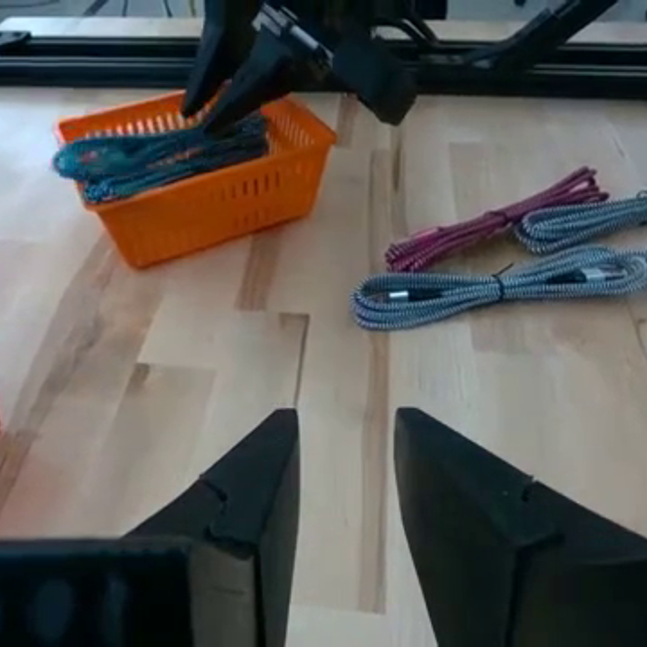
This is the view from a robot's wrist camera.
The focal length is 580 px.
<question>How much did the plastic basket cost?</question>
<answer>I can't tell from the photo.</answer>
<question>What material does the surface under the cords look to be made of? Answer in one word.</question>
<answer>Wood</answer>
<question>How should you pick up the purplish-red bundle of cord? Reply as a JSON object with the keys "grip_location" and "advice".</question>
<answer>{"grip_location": "around the middle of the bundle", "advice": "Close gently around all the strands together and lift slowly so that no loops snag or come loose."}</answer>
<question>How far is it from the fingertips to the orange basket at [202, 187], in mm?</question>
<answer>247</answer>
